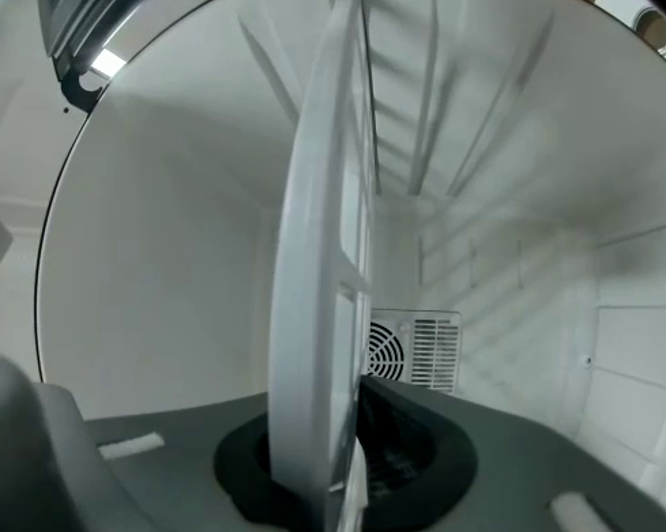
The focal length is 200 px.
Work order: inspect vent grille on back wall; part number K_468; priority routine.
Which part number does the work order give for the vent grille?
Part number K_468
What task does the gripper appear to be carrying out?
Handling an upright panel
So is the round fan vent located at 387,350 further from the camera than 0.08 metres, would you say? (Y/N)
Y
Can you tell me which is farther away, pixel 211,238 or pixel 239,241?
pixel 239,241
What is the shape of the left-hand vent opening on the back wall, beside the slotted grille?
The left-hand vent opening is round.
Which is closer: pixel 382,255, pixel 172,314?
pixel 172,314
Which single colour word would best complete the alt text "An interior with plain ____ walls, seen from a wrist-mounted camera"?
White
